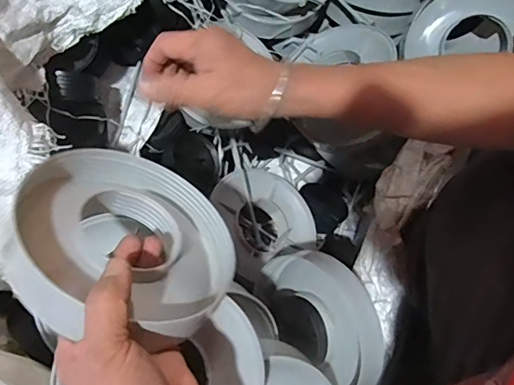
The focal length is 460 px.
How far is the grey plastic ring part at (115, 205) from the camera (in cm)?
33.5
